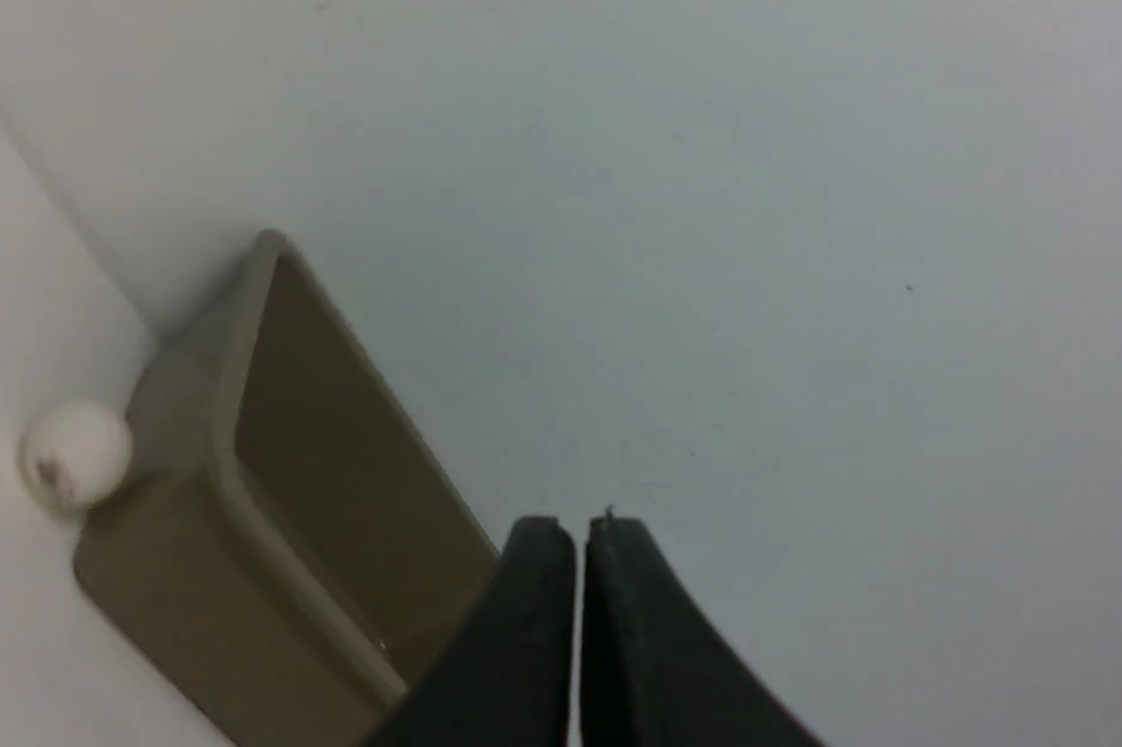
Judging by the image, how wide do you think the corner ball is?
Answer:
4.6 centimetres
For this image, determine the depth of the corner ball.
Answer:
43.1 centimetres
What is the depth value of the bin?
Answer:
40.8 centimetres
